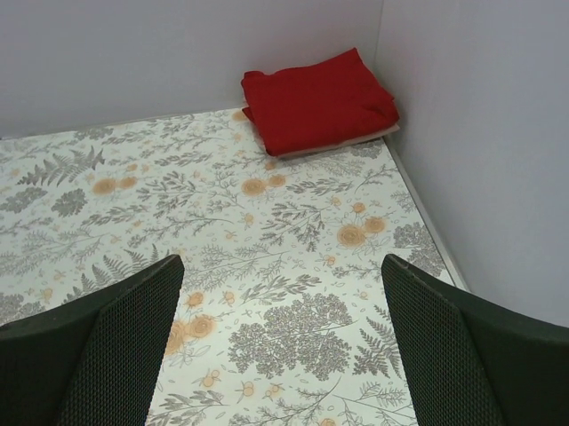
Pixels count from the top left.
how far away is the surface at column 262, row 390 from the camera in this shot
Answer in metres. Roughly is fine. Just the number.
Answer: 0.39
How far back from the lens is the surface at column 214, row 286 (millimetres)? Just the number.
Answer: 470
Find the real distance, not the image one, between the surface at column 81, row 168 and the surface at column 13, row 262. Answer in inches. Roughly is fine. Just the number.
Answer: 8
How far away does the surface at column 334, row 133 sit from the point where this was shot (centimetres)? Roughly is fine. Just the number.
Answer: 59
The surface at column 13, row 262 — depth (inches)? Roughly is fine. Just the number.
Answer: 20
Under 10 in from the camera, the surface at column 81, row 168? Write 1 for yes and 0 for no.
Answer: 0
